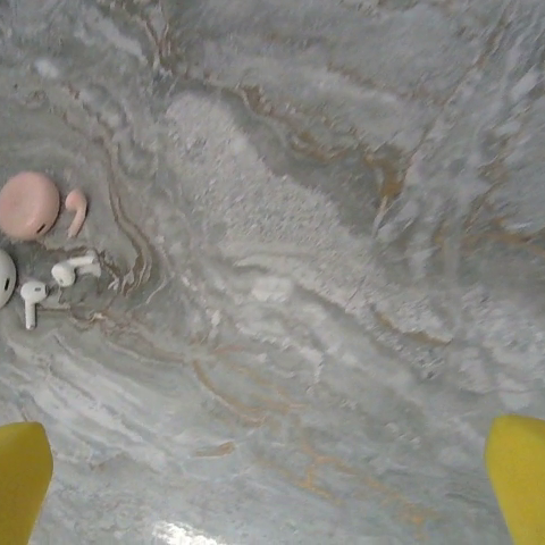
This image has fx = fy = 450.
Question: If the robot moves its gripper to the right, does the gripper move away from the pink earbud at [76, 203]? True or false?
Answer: true

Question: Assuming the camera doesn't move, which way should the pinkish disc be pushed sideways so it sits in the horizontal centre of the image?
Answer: right

